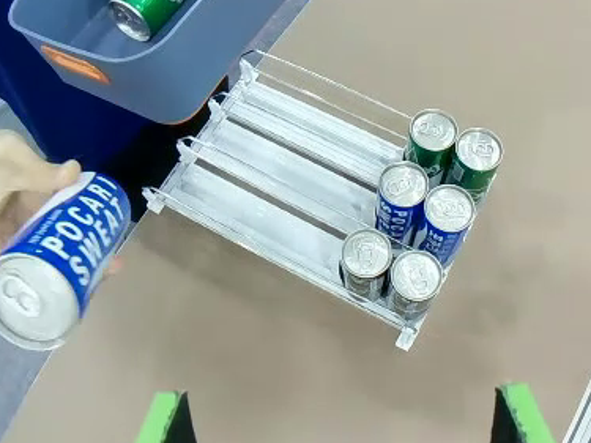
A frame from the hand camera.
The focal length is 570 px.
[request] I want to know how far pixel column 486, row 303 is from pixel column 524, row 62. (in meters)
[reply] In the real scene, pixel column 486, row 303 and pixel column 524, row 62 are separated by 0.374 m, point to point.
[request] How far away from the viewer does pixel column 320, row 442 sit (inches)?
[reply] In camera coordinates, pixel column 320, row 442 has a depth of 24.1 in.
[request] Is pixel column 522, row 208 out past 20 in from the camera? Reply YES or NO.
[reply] YES
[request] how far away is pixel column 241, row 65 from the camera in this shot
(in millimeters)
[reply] From the viewpoint of this photo, pixel column 241, row 65 is 779 mm away.
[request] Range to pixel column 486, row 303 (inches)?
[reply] The distance from the camera to pixel column 486, row 303 is 25.6 in.
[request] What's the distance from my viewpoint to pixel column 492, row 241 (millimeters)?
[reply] The estimated depth of pixel column 492, row 241 from the camera is 678 mm.
